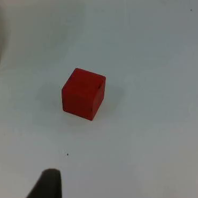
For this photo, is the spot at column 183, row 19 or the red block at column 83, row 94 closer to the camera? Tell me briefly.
The red block at column 83, row 94 is closer.
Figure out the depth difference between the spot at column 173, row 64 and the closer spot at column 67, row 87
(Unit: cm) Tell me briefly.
Around 12.0 cm deeper.
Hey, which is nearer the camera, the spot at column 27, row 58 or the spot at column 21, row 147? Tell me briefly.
That would be the spot at column 21, row 147.
